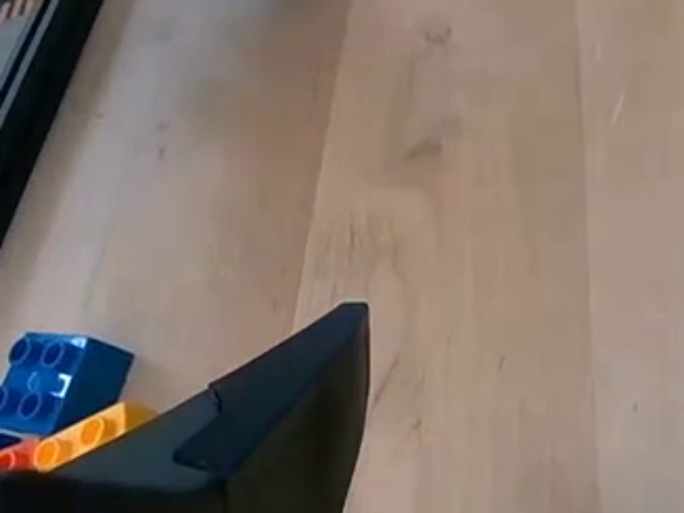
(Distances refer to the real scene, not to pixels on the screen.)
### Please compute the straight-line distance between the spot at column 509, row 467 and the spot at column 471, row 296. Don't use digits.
forty-nine millimetres

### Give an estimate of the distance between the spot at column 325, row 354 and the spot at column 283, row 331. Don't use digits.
one hundred thirty-four millimetres

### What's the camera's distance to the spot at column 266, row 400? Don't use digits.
seventy-seven millimetres

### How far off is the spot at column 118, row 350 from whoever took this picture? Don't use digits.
two hundred forty-four millimetres

